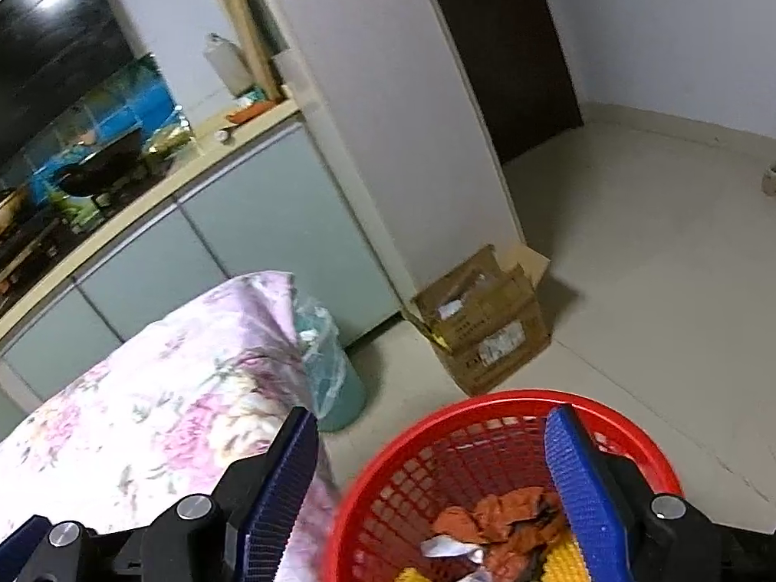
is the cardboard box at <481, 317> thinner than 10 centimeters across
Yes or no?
No.
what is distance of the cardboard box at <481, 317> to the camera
107.8 centimeters.
